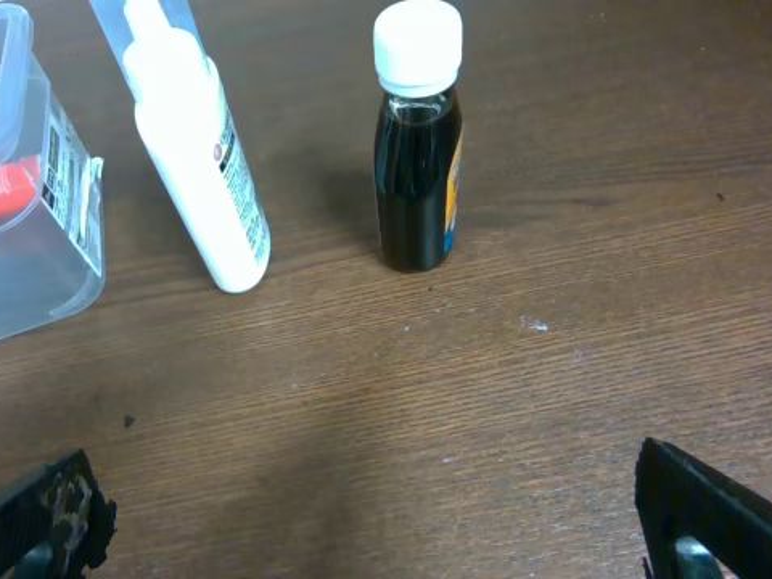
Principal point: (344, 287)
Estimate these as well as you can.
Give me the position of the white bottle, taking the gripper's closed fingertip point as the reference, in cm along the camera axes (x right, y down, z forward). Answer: [-5.7, -9.5, 8.8]
